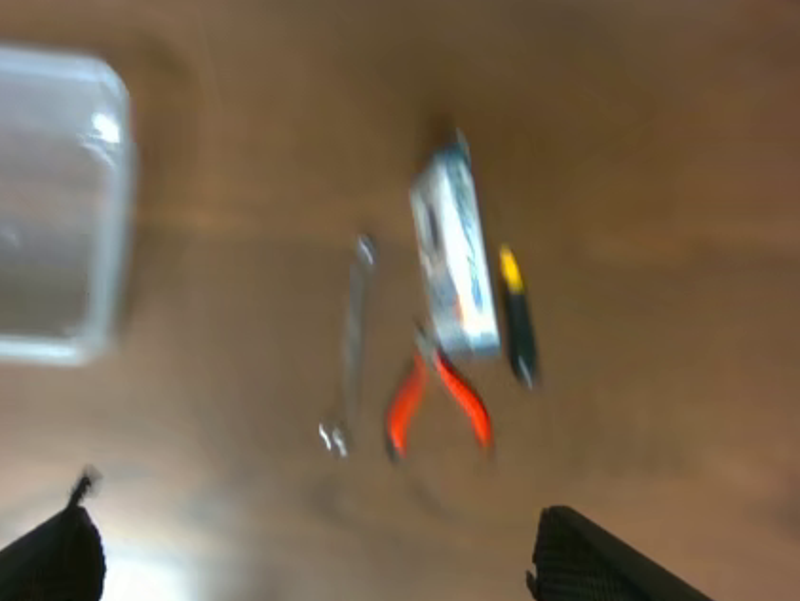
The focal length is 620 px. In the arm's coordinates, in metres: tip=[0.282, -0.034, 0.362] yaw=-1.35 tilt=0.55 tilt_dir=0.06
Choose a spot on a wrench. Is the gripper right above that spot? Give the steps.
Wrench: at (333, 428)
Going straight down, the gripper lands at: (267, 433)
Gap right in the picture ≈ 0.051 m
Gap up in the picture ≈ 0.004 m
Picture right, in the arm's axes = (cos(yaw), sin(yaw)) = (cos(-1.35), sin(-1.35)) = (0.219, -0.976)
Picture up, in the arm's axes = (-sin(yaw), cos(yaw)) = (0.976, 0.219)
Move = gap right × picture right + gap up × picture up = 0.051 × (0.219, -0.976) + 0.004 × (0.976, 0.219) = (0.015, -0.049) m
Target = tip + move = (0.282, -0.034) + (0.015, -0.049) = (0.297, -0.083) m
Length of the move = √(0.015² + (-0.049)²) = 0.051 m
Lined up (within 0.02 m)? 0.051 ≥ 0.02, so no
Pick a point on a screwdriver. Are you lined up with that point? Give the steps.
Screwdriver: at (519, 329)
Going straight down, the gripper lands at: (267, 433)
Gap right in the picture ≈ 0.199 m
Gap up in the picture ≈ 0.082 m
Picture right, in the arm's axes = (cos(yaw), sin(yaw)) = (cos(-1.35), sin(-1.35)) = (0.219, -0.976)
Picture up, in the arm's axes = (-sin(yaw), cos(yaw)) = (0.976, 0.219)
Move = gap right × picture right + gap up × picture up = 0.199 × (0.219, -0.976) + 0.082 × (0.976, 0.219) = (0.124, -0.176) m
Target = tip + move = (0.282, -0.034) + (0.124, -0.176) = (0.406, -0.210) m
Length of the move = √(0.124² + (-0.176)²) = 0.215 m
Lined up (within 0.02 m)? 0.215 ≥ 0.02, so no
